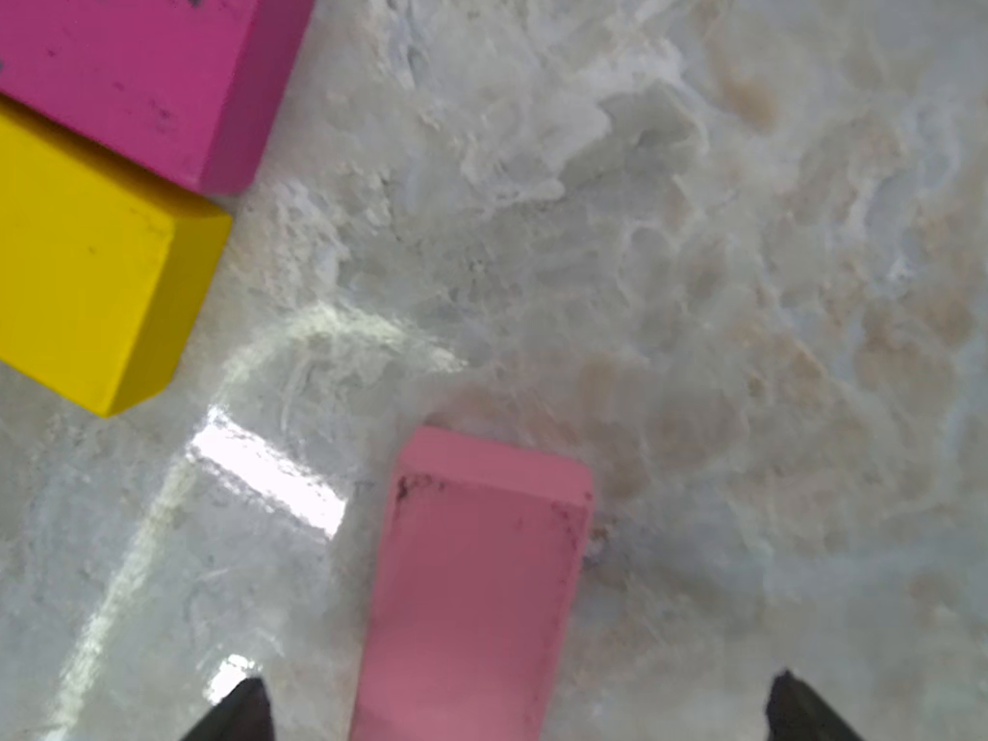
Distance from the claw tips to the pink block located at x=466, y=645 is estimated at 0.014 m.
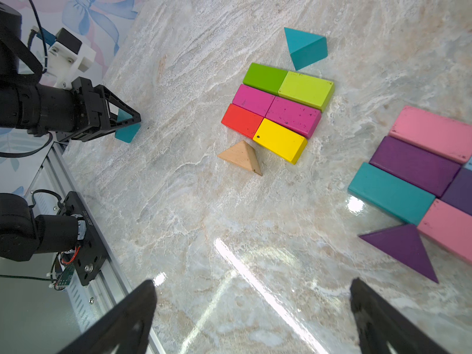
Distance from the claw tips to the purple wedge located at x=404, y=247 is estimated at 0.133 m.
